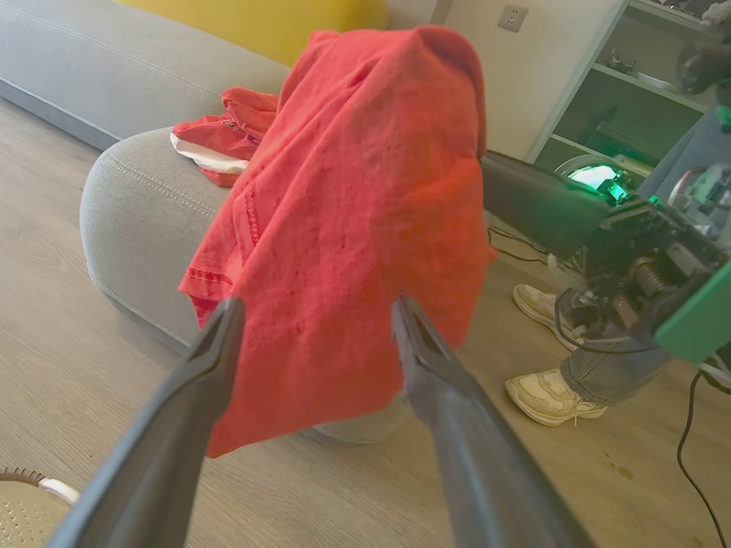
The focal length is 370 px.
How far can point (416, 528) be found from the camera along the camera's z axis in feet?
1.916

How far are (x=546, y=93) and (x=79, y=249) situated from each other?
1693mm

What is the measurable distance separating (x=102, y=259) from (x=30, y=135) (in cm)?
89.5

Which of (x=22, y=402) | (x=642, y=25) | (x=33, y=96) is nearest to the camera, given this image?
(x=22, y=402)

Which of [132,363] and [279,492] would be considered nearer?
[279,492]

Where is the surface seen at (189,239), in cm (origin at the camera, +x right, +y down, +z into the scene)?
(-22.8, -4.5, 45.9)

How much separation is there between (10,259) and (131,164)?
1.512ft

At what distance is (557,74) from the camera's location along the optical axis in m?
1.480

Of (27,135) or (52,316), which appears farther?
(27,135)

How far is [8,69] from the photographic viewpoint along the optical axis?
38.89 inches

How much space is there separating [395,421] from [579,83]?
57.58 inches

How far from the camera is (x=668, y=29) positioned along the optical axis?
1.246 meters

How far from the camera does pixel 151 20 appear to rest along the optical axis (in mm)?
1160

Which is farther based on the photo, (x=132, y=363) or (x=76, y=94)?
(x=76, y=94)

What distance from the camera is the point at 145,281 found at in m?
0.514

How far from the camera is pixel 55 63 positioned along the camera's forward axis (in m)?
0.919

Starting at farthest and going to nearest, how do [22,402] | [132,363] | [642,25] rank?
[642,25] → [132,363] → [22,402]

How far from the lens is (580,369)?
80.1 centimetres

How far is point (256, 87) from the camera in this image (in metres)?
0.905

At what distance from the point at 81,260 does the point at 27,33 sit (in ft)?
2.512

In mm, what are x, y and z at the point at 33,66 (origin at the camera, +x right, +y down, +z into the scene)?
(-975, -611, 950)

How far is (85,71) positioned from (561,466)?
1.486 metres

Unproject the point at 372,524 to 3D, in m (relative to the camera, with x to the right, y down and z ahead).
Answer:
(0.009, 0.376, 0.564)
